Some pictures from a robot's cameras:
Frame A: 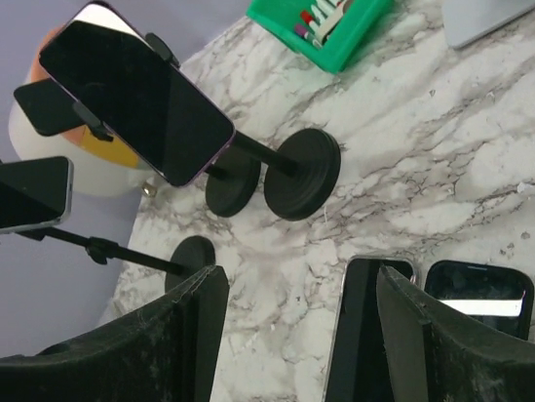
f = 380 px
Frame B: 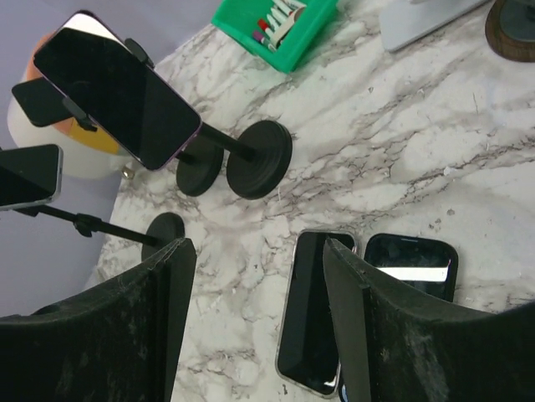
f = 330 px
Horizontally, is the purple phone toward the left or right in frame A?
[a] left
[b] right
[a]

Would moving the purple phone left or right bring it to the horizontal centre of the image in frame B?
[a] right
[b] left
[a]

